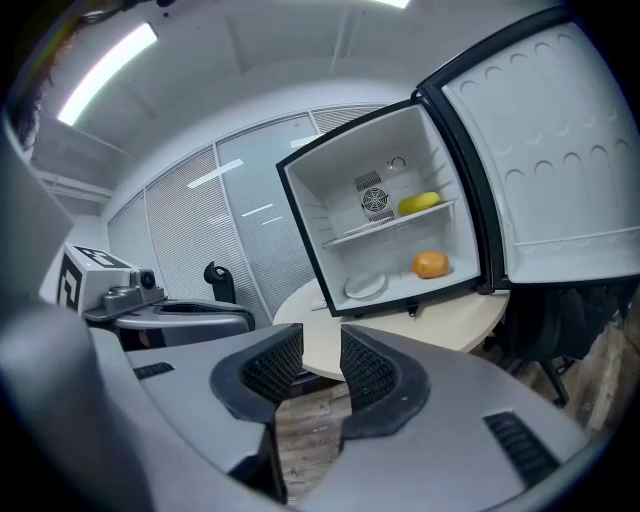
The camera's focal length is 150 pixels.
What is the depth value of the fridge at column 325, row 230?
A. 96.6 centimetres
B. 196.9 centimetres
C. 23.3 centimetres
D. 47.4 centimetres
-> D
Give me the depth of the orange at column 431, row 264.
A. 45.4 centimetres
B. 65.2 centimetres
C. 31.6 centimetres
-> C
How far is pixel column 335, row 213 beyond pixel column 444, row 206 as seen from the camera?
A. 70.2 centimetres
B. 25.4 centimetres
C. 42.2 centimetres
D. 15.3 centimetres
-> B
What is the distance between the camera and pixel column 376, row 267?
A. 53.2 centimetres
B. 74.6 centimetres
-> A
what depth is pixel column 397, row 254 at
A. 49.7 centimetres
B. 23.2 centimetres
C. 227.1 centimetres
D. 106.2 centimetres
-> A
